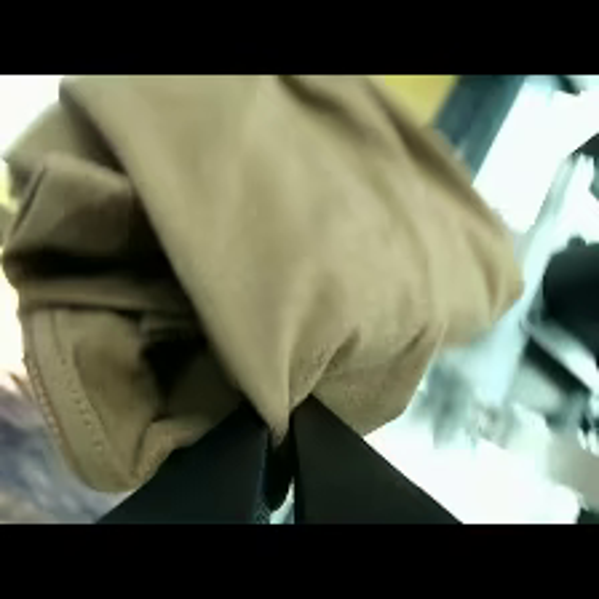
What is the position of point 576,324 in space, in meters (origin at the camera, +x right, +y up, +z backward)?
(0.279, -0.014, -0.603)

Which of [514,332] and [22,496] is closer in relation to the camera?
[22,496]

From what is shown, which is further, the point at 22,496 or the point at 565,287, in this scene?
the point at 565,287

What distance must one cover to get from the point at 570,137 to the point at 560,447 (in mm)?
399

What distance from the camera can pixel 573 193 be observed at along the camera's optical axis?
2.185 feet

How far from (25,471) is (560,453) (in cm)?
36.7

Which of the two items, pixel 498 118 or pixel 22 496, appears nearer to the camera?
pixel 22 496

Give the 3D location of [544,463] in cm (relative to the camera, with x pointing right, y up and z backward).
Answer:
(19.3, -11.2, -46.8)

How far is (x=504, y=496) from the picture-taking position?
58.8 centimetres

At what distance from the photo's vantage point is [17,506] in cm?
39.5

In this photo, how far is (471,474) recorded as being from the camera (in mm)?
542

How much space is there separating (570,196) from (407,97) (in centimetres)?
20.6

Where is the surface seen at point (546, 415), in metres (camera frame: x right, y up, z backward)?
(0.261, -0.103, -0.625)

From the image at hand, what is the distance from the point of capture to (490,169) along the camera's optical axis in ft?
2.082

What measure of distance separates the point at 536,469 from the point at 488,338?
6.28 inches

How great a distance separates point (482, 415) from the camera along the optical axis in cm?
54.4

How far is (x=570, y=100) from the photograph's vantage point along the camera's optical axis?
2.363ft

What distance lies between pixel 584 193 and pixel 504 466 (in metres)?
0.301

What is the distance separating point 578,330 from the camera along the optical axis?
1.990 ft

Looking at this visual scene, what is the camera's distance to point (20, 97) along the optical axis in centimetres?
42.0

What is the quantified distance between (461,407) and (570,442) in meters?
0.111
